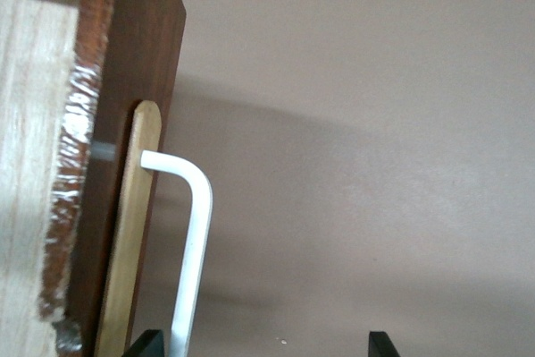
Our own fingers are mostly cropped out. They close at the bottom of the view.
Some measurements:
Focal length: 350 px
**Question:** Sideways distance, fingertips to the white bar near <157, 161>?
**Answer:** 4.4 centimetres left

